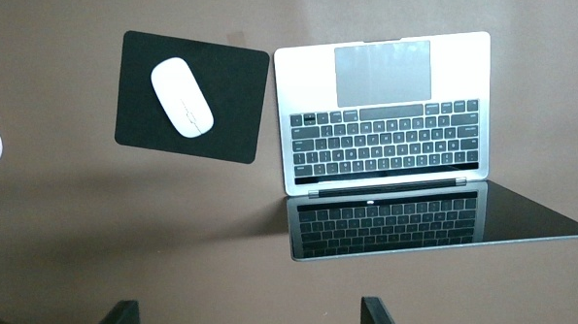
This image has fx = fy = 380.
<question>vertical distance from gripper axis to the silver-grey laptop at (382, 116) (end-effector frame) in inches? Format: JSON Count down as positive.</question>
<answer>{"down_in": -3.9}</answer>
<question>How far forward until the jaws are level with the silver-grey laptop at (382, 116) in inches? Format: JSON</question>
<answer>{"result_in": 15.1}</answer>
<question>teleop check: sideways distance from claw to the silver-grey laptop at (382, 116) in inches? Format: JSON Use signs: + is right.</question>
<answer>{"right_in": 6.4}</answer>
